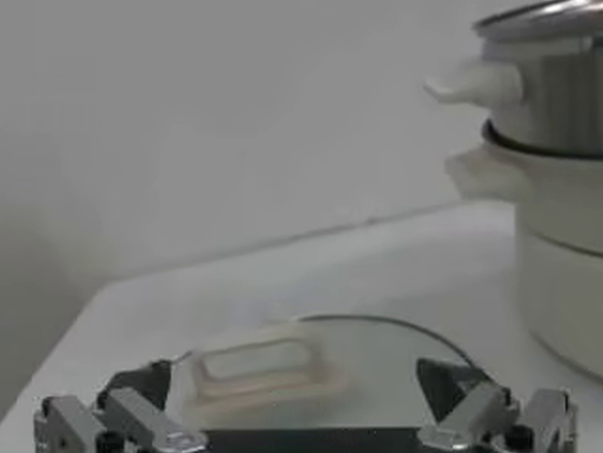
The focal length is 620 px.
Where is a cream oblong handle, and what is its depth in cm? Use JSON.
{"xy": [485, 83], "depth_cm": 35.7}
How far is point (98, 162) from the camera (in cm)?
76.1
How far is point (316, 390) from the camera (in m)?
0.394
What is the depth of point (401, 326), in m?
0.500
